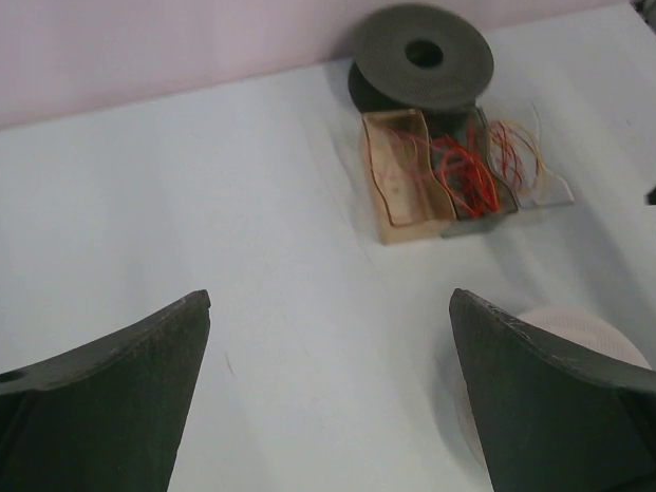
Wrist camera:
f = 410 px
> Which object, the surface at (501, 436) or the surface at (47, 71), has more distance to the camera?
The surface at (47, 71)
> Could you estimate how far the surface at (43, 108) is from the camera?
0.549 m
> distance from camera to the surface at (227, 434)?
0.433 m
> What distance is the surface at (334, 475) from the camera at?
0.427 m
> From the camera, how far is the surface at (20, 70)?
0.494 m
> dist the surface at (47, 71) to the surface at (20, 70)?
0.026 m
